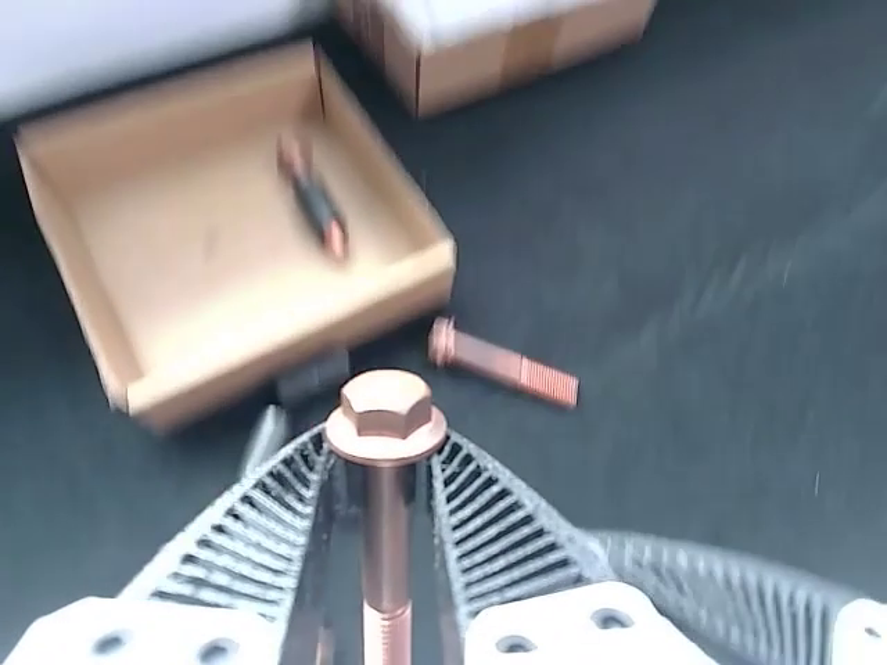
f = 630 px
Prompt: Looking at the picture, what's the actual width of the cardboard box seen at (165, 250)? No need to be exact.
Response: 7 inches

